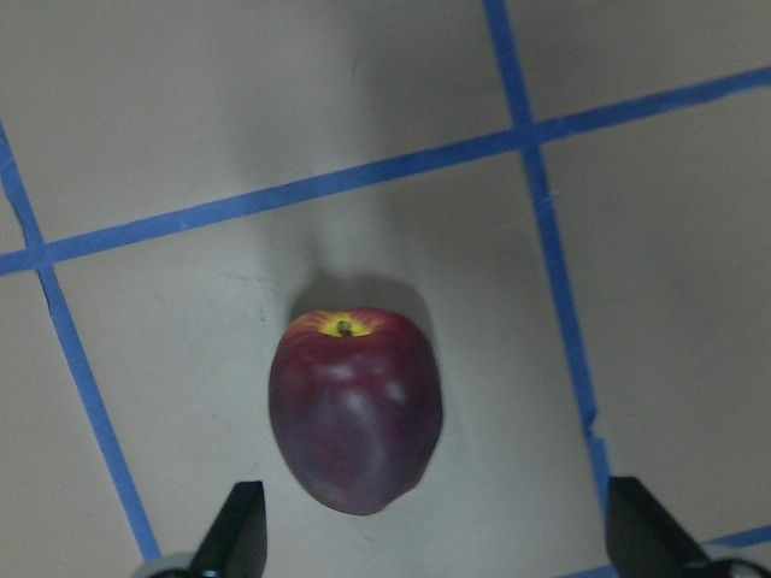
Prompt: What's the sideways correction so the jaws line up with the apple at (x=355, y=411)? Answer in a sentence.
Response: Taken left-right from the claw, the apple at (x=355, y=411) is located 26 millimeters left.

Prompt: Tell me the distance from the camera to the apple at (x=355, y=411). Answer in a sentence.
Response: The apple at (x=355, y=411) appears at a camera distance of 228 millimeters.

